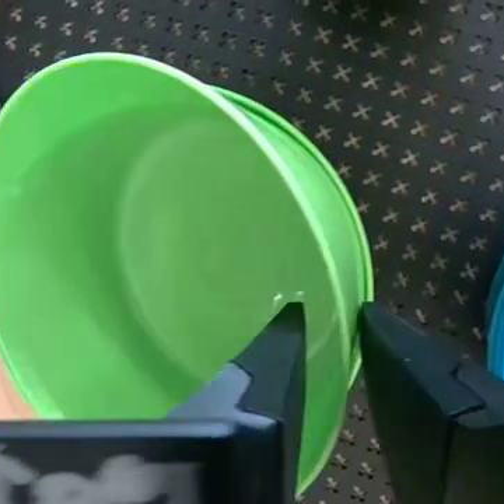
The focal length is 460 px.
Was the camera aimed too far right to have the black tray at (471, 102) centred?
[1] yes
[2] no
[2]
To push the green bowl at (168, 221) out of the shot without it ever being centred, should the camera turn right or left?
[1] left
[2] right
[2]
